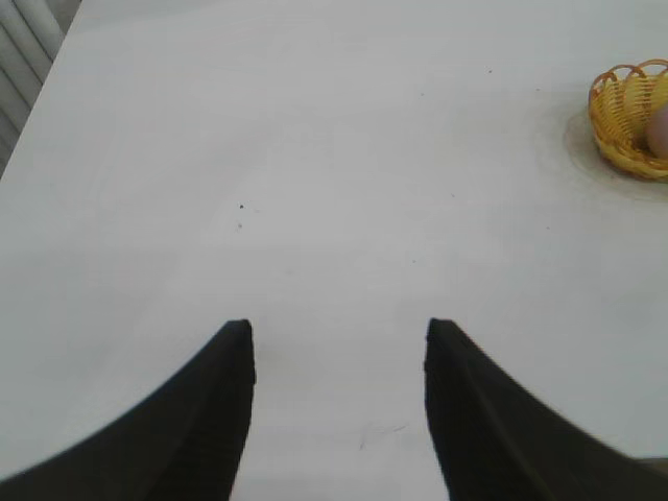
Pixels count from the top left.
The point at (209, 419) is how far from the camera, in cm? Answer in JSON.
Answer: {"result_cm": 8.6}
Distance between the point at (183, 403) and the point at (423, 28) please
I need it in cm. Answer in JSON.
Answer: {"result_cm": 54.8}
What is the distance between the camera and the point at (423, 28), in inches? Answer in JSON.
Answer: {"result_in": 22.2}
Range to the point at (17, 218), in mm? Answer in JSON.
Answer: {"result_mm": 414}
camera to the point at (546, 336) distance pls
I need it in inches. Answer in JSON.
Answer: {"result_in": 14.4}
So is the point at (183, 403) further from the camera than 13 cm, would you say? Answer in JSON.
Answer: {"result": false}
